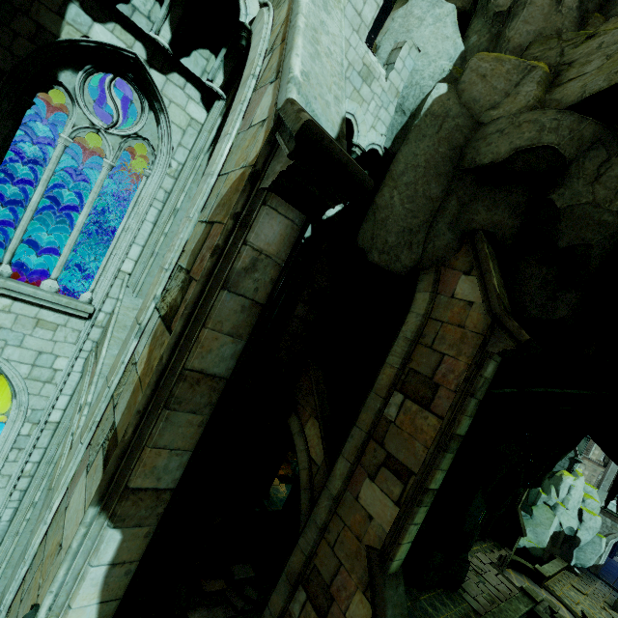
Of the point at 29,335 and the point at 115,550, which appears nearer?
the point at 115,550

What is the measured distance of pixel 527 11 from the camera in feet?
26.9

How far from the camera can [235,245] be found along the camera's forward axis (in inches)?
119

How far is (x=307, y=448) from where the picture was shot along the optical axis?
9.08 m

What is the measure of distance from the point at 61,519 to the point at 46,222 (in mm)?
10415

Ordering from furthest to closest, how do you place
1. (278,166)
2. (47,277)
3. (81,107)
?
(47,277), (81,107), (278,166)

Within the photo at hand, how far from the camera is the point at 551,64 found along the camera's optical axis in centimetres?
756

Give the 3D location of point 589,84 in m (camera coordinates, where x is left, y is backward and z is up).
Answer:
(-5.67, -6.25, 4.54)

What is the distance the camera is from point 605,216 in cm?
618

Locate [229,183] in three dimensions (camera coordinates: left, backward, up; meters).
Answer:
(0.95, -3.69, 1.49)

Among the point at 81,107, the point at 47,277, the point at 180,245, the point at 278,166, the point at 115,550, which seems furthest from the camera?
the point at 47,277

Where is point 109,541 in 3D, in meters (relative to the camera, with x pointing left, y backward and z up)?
(1.93, -2.98, -2.24)

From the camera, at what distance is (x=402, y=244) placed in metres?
8.32

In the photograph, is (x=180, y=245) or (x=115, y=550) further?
(x=180, y=245)

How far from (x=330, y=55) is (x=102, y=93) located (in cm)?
987

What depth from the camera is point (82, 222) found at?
6934 millimetres

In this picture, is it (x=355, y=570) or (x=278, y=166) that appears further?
(x=355, y=570)

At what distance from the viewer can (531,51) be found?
26.1 feet

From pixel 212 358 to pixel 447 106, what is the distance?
8.57 metres

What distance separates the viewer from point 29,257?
41.3 feet

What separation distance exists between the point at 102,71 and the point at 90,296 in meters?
4.83

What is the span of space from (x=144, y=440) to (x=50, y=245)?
14.0 m

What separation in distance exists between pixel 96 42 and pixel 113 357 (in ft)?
20.1
